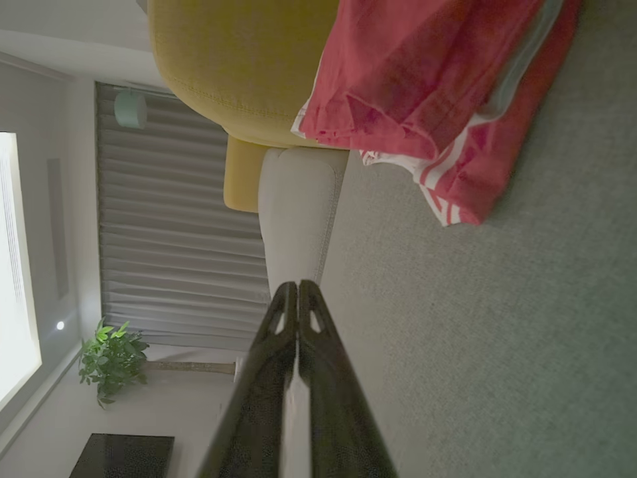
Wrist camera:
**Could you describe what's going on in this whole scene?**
The photo shows a living room turned on its side, with a gripper's dark fingers reaching in from the bottom over a grey upholstered surface. A red garment with white stripes lies on it next to yellow cushions. In the background are grey pleated curtains, a leafy green plant, a dark screen-like panel and a bright light panel.

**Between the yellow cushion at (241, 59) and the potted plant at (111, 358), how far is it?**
around 3.61 m

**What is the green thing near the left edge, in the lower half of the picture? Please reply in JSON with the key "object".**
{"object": "leafy plant"}

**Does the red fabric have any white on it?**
Yes, white stripes and trim.

